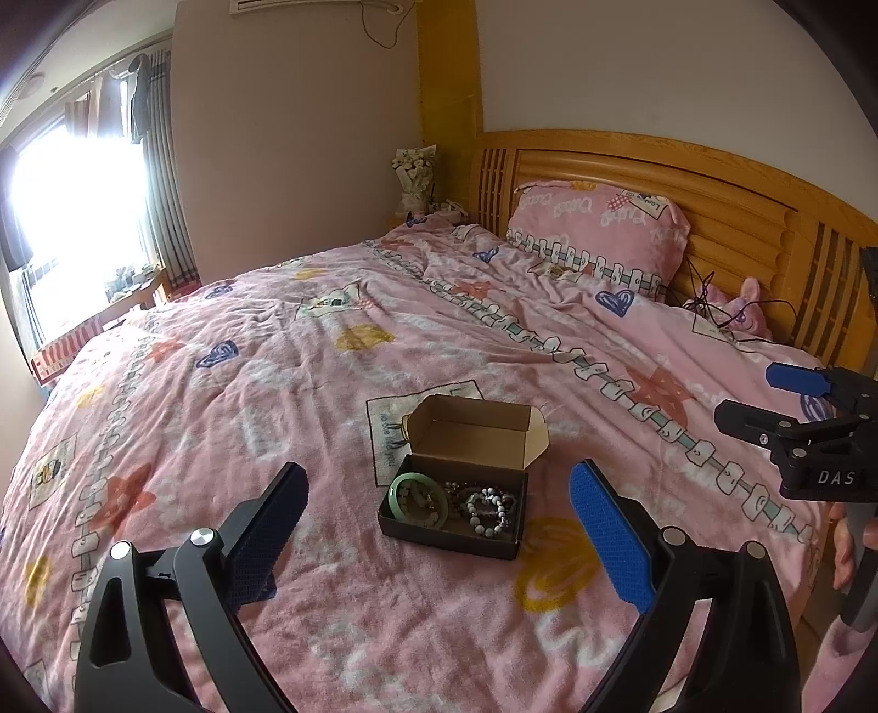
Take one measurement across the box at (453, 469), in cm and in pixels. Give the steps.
Physical size ≈ 15.1 cm
Edge pixels: (406, 456), (526, 489)
Size in the image = √((526 - 406)² + (489 - 456)²) = 124 px
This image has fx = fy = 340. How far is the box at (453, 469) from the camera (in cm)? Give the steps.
Distance = focal length × physical size / size in the image = 340 × 15.1 / 124 = 41.4 cm
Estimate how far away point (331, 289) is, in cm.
95.8
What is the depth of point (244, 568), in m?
0.065
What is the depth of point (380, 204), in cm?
182.7
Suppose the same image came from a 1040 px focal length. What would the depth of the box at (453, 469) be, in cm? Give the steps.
Distance = focal length × physical size / size in the image = 1040 × 15.1 / 124 = 126.6 cm
